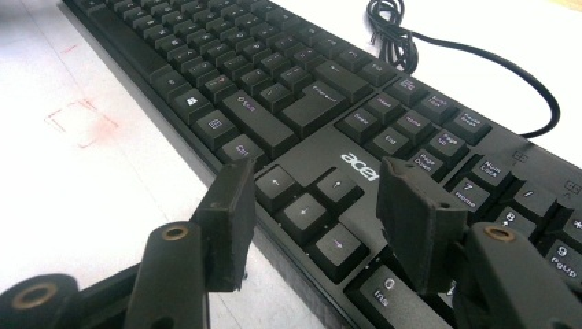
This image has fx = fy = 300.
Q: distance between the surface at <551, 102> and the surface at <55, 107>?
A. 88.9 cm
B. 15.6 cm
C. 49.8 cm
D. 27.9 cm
D.

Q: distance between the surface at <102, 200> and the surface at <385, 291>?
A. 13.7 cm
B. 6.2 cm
A.

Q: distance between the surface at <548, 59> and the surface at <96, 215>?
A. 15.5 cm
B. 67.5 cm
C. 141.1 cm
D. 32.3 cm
D.

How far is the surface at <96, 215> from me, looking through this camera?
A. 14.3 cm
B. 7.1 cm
A.

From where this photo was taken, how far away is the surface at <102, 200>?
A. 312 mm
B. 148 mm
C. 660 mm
B.

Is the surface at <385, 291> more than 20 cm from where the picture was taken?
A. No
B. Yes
A.

